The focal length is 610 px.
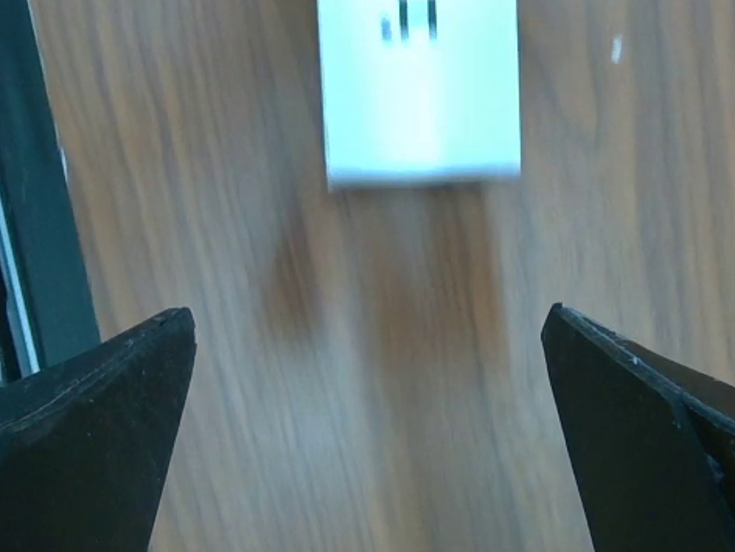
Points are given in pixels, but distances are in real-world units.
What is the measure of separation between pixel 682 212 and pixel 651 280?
0.025 metres

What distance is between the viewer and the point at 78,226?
0.213 m

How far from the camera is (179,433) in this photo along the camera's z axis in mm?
223

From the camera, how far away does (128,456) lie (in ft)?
0.369

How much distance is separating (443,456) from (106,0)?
0.196m

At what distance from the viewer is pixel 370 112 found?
17.4 cm

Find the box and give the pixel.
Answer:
(415, 20)

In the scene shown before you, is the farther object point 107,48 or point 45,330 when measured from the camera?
point 45,330

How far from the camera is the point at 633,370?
10.2 centimetres

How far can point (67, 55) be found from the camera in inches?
8.06

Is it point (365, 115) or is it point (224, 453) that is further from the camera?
point (224, 453)

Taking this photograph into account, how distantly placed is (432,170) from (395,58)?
34mm

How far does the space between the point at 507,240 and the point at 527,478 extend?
8.5 centimetres

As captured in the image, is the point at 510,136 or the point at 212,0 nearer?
the point at 510,136

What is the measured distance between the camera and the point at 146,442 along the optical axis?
0.121 m

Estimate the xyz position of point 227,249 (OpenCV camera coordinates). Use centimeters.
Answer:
(-4.9, -0.9, 21.3)

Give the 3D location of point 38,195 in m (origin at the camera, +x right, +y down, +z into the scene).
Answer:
(-0.123, -0.030, 0.226)

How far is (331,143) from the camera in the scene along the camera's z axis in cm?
17.5
